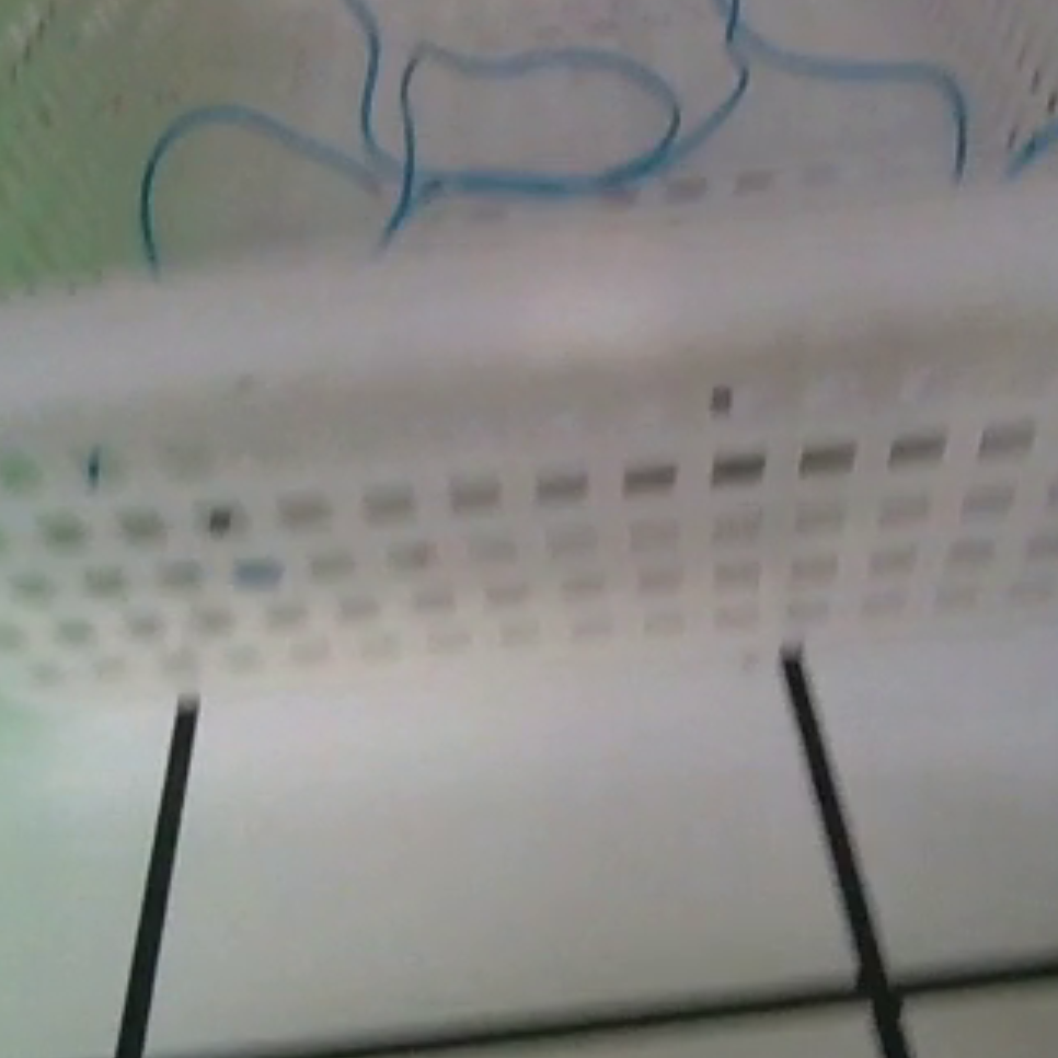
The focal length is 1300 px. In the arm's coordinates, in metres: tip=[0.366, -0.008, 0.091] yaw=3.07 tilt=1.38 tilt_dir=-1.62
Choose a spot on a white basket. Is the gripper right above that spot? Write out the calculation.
White basket: pixel (458, 320)
Going straight down, the gripper lands: below the image
Offset right in the image ≈ -0.004 m
Offset up in the image ≈ 0.042 m
Image right, in the arm's axes = (cos(yaw), sin(yaw)) = (cos(3.07), sin(3.07)) = (-0.997, 0.072)
Image up, in the arm's axes = (-sin(yaw), cos(yaw)) = (-0.072, -0.997)
Move = offset right * image right + offset up * image up = -0.004 * (-0.997, 0.072) + 0.042 * (-0.072, -0.997) = (0.001, -0.042) m
New position = tip + move = (0.366, -0.008) + (0.001, -0.042) = (0.367, -0.050) m
Distance to move = sqrt(0.001^2 + (-0.042)^2) = 0.042 m
Lined up (within 0.02 m)? 0.042 >= 0.02, so no
